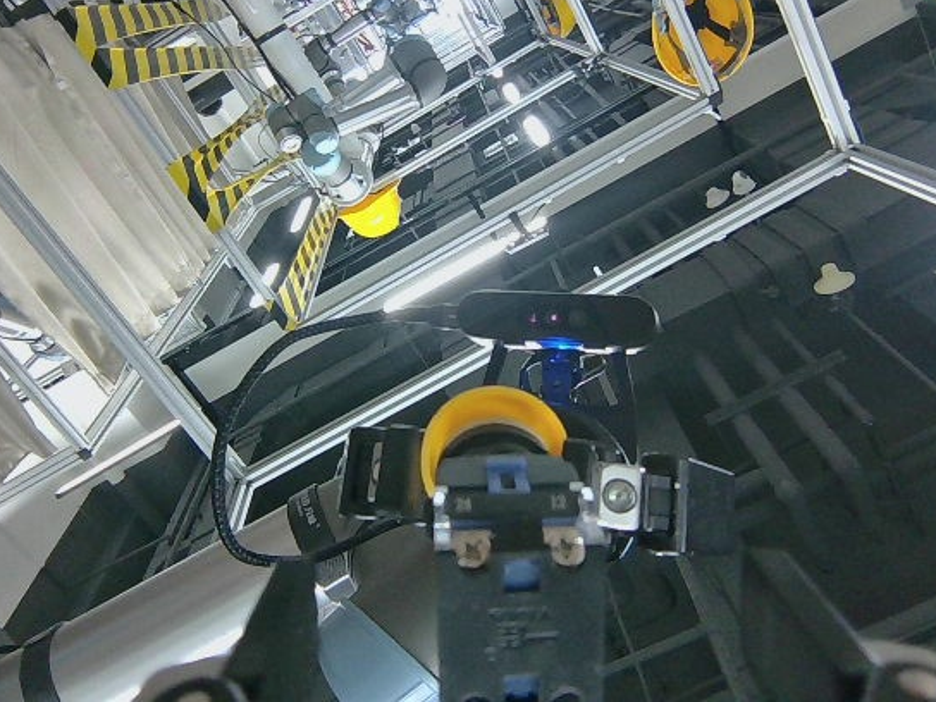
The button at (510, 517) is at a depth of 226 mm.
